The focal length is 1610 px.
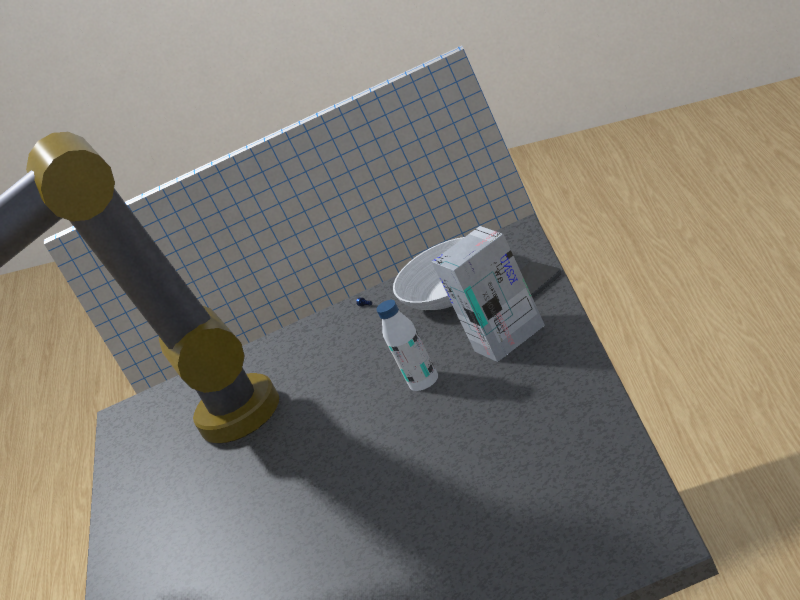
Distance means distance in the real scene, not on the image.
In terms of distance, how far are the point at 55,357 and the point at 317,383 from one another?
288.1 cm

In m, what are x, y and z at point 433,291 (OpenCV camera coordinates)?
(0.054, -0.014, 2.608)

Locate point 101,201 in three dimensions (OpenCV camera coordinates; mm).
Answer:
(-423, -139, 2283)

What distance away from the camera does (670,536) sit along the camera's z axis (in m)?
1.891

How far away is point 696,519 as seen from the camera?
3.300 metres

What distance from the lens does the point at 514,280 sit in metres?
2.341

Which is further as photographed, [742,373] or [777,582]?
[742,373]

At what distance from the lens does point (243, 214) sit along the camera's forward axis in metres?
2.963

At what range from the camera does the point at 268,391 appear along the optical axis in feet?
8.204

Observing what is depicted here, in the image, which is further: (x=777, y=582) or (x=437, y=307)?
(x=777, y=582)

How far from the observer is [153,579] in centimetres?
226.4

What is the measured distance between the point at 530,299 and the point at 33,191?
28.78 inches

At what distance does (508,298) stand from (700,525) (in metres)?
1.138

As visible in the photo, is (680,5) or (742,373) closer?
(742,373)

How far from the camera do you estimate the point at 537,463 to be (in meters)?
2.117

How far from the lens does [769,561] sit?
10.213 feet

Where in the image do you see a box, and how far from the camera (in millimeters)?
(488, 293), 2322 millimeters

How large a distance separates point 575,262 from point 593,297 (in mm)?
210
